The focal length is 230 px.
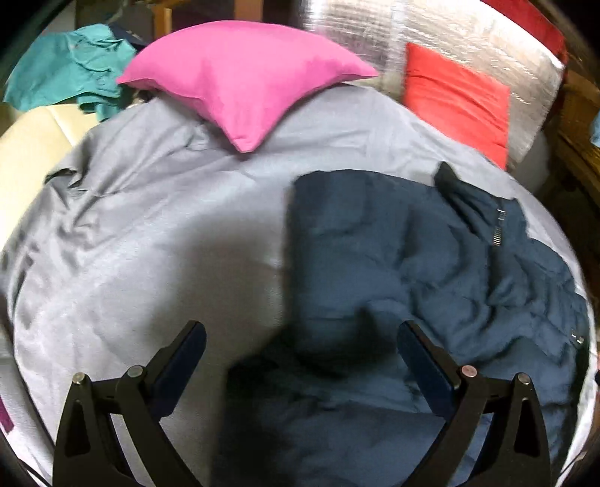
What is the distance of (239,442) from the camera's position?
0.333 ft

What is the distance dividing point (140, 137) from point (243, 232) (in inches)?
11.04

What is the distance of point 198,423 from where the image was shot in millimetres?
113

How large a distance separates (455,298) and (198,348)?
16.5 cm

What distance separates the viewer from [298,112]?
1.095ft

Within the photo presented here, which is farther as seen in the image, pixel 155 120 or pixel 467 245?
pixel 155 120

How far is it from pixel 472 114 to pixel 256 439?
804mm

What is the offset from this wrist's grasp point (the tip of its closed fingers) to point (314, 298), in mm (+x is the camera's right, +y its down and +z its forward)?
(9, -9, 13)

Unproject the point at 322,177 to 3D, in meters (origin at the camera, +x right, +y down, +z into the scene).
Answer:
(0.021, -0.073, 0.199)

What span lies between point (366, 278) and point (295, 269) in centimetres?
5.0

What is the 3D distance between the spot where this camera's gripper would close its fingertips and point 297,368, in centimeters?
3.5

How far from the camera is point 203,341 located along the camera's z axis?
0.10 meters

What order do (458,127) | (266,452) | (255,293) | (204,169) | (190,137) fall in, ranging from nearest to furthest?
(266,452), (255,293), (204,169), (190,137), (458,127)

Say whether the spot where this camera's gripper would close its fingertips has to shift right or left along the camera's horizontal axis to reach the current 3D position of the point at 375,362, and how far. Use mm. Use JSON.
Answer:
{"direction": "right", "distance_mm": 47}

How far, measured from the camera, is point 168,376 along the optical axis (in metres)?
0.07

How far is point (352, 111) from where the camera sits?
0.34m

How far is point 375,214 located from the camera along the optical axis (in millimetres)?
187

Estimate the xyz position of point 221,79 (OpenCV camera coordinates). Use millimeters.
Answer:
(-96, -218, 206)

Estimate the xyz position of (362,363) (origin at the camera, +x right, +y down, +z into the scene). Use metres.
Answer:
(0.039, 0.065, 0.127)

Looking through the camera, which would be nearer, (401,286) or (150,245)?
(401,286)

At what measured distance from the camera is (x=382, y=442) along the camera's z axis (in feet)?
0.33

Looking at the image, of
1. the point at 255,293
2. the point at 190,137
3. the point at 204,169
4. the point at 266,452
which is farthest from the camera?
the point at 190,137

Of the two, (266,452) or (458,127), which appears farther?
(458,127)

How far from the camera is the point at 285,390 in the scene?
0.12 m

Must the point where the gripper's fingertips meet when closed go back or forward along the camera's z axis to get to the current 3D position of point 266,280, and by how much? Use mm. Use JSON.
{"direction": "forward", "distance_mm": 52}

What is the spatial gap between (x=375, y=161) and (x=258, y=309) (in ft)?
0.93

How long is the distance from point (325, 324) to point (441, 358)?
76mm
